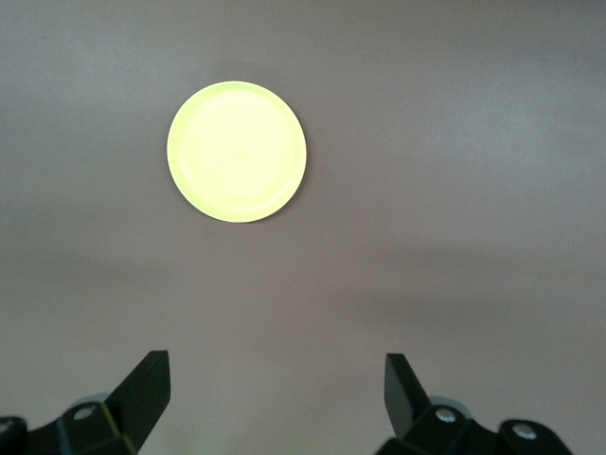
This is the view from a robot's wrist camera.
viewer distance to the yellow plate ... 49.8 centimeters.
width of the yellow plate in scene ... 18.4 centimeters.
